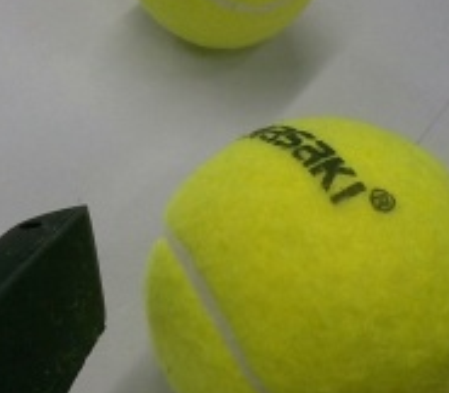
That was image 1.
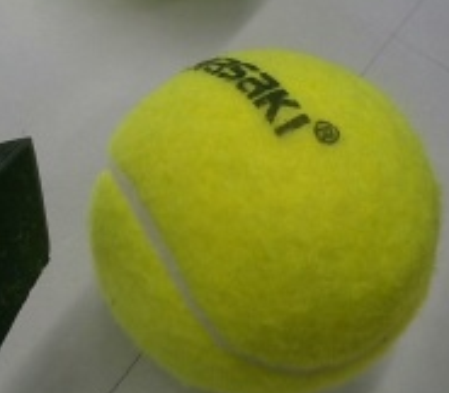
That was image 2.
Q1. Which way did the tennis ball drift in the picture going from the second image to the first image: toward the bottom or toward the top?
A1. toward the bottom

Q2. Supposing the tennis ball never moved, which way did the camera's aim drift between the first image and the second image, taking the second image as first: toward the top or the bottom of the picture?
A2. the top

